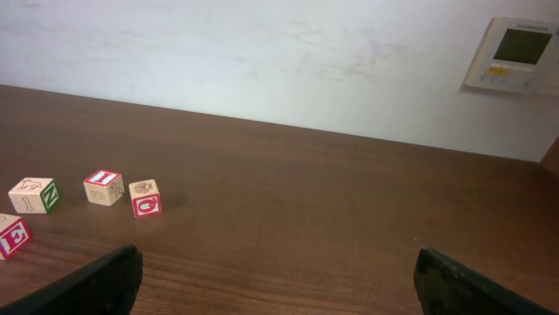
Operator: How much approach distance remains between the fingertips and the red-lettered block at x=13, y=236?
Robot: about 14.0 cm
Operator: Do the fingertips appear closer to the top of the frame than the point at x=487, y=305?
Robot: yes
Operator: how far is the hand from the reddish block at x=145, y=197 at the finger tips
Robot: about 27.7 cm
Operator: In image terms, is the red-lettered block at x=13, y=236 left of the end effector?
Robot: yes
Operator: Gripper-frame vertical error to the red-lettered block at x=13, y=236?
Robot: down 11.1 cm
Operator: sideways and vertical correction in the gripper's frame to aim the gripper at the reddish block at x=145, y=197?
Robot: left 15.3 cm and down 10.7 cm
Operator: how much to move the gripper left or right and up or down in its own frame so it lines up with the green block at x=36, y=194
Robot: left 26.5 cm and down 9.4 cm
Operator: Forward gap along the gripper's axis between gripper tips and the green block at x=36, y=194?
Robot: about 18.8 cm
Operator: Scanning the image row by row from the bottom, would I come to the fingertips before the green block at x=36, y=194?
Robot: yes
